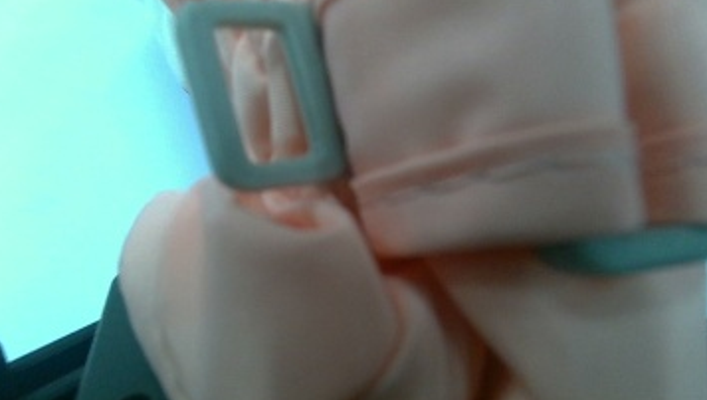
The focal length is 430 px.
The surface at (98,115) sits 0.17 meters from the camera.
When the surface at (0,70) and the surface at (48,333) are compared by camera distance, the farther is the surface at (0,70).
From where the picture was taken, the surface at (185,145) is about 0.17 meters away.
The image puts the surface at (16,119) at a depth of 0.16 meters.
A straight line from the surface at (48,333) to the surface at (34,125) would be 0.08 meters long.
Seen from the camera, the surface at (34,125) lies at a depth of 0.16 meters.
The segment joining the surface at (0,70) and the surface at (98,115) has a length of 0.04 meters.
